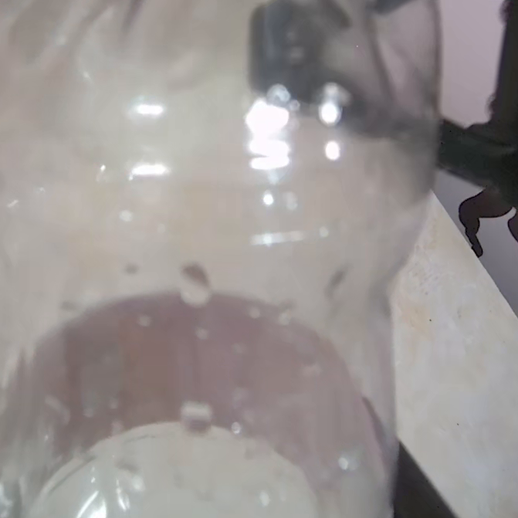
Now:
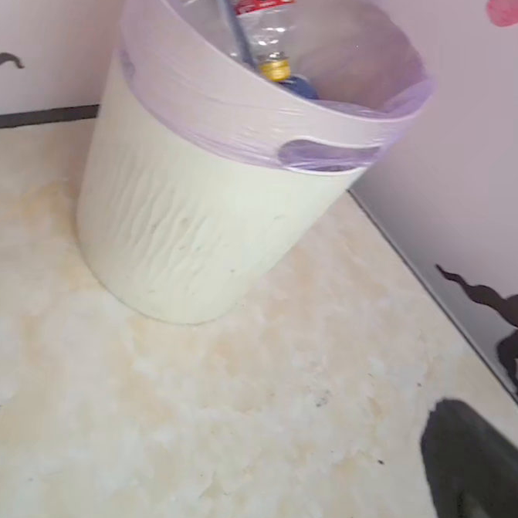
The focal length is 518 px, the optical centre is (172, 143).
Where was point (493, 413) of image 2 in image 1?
[462, 270]
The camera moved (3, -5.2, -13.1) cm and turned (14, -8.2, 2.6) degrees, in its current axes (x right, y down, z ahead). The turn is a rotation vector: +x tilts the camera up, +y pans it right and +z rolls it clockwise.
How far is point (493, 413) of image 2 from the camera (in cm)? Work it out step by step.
Same point in image 1: (462, 270)
Lens distortion: small, but non-square pixels can throw off triangulation
Depth ~ 61.2 cm
